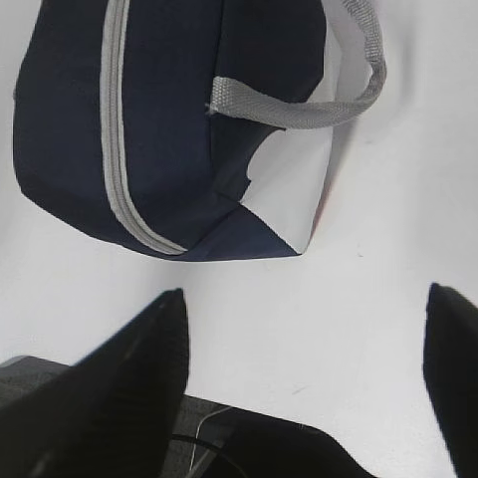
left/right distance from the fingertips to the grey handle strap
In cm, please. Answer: Left by 3.4 cm.
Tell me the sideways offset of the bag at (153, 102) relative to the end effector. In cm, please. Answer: Left by 7.6 cm.
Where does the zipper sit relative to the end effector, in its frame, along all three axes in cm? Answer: Left by 9.7 cm / up by 5.2 cm / forward by 17.8 cm.
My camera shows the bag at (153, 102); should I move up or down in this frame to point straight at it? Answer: Up.
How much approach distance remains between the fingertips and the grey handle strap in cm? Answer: 16.3 cm.
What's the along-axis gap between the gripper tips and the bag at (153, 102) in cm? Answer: 16.2 cm.
